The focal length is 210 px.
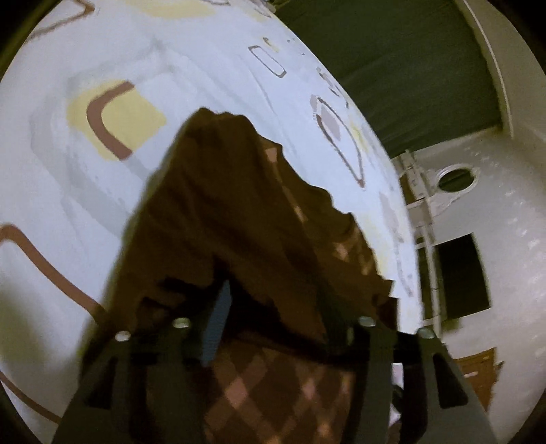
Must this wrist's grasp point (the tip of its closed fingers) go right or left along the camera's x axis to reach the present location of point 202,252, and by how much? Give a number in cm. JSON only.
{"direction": "left", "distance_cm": 4.2}

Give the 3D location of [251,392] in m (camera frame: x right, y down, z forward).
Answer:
(-0.014, 0.117, 0.113)

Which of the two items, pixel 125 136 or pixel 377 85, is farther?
pixel 377 85

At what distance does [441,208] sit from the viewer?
1752 millimetres

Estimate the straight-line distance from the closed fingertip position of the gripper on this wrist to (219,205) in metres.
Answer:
0.061

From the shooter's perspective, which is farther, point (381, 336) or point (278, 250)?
point (278, 250)

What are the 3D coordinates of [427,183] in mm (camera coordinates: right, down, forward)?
(1879, -519, 1978)

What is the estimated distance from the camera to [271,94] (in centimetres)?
28.7

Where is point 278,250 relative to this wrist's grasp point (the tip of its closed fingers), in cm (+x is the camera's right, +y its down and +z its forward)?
(0.6, -1.6, 3.2)

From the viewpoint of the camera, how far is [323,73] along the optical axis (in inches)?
31.41

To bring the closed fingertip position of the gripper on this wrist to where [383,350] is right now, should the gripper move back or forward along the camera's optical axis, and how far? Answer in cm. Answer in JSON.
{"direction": "back", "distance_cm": 7.2}

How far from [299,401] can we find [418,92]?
281.4cm

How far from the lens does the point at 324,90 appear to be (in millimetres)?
592

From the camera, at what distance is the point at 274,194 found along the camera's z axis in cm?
18.7

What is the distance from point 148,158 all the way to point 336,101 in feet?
2.514

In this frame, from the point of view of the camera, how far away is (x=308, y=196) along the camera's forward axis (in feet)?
0.781

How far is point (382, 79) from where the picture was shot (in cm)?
165.8

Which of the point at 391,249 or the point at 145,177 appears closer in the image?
the point at 145,177

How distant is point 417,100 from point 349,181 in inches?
96.98

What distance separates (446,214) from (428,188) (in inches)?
16.57

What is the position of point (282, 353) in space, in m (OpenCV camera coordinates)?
(0.008, 0.101, 0.144)

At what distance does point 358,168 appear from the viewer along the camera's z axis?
1.652ft

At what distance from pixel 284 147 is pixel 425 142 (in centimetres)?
291.0

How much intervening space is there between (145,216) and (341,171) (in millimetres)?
362

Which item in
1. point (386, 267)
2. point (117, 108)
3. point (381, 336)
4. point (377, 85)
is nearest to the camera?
point (381, 336)

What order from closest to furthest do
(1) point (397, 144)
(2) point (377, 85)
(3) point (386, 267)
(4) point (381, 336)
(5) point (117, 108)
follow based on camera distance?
1. (4) point (381, 336)
2. (5) point (117, 108)
3. (3) point (386, 267)
4. (2) point (377, 85)
5. (1) point (397, 144)

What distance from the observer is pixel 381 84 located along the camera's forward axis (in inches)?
67.07
